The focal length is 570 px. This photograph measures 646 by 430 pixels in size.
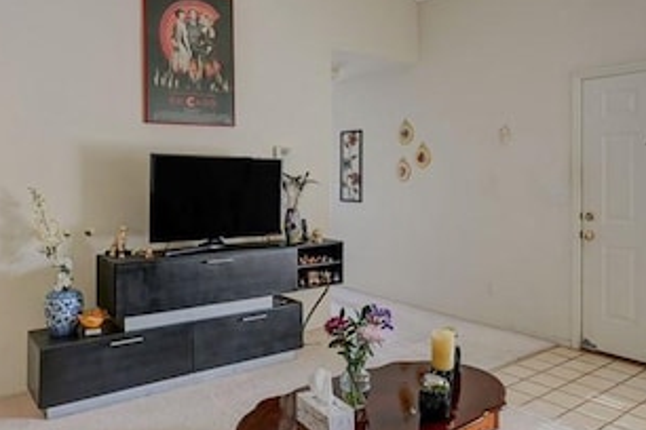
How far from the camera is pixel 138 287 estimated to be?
11.2ft

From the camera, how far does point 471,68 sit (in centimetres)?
492

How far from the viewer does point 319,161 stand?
15.1 feet

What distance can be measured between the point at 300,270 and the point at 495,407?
211 cm

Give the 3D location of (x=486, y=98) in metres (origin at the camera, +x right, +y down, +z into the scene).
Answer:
(1.40, -1.02, 4.82)

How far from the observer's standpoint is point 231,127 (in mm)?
4174

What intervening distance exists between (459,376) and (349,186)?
392 cm

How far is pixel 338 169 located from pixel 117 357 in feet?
12.2

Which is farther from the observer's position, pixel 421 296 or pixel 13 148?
pixel 421 296

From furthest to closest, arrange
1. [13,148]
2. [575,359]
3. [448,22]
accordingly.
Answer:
1. [448,22]
2. [575,359]
3. [13,148]

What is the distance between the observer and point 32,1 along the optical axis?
3339mm

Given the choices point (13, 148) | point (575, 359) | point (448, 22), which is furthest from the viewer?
point (448, 22)

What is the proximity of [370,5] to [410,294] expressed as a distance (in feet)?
9.13

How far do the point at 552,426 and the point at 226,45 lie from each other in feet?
10.5

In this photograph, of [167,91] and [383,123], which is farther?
[383,123]

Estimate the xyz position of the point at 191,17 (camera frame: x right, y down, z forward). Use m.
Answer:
(-0.93, -1.41, 3.91)

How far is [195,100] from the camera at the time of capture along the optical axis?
399 centimetres

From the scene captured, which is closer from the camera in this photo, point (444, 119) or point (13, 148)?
point (13, 148)

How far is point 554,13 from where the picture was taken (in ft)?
14.1

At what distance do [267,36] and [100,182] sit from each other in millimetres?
1671

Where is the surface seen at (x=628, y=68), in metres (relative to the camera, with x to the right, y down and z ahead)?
(2.11, -1.03, 3.90)

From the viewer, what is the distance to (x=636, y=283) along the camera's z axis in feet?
13.2

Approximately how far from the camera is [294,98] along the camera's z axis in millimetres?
4472
